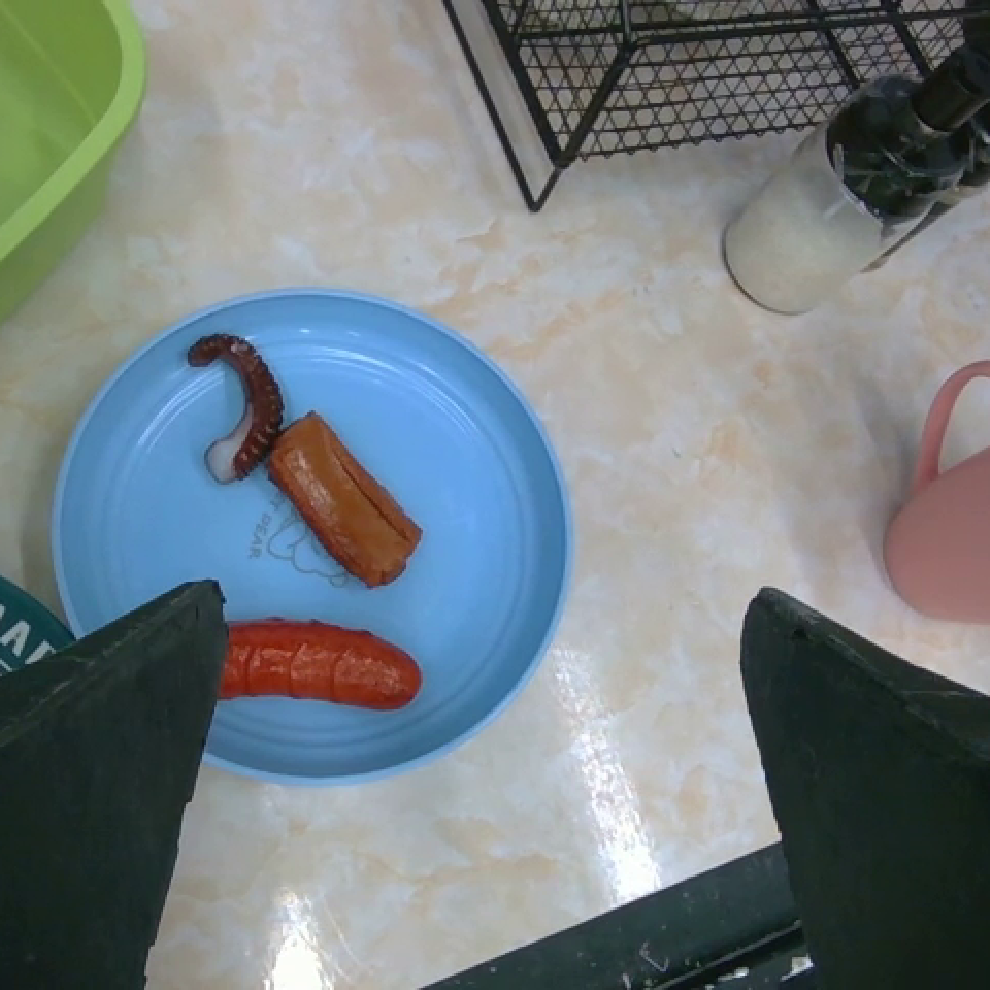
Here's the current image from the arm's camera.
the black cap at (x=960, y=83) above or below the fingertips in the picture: above
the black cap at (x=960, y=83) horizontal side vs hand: right
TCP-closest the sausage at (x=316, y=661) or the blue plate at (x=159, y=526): the sausage
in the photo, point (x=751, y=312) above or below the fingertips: above
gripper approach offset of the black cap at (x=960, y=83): 26.9 centimeters
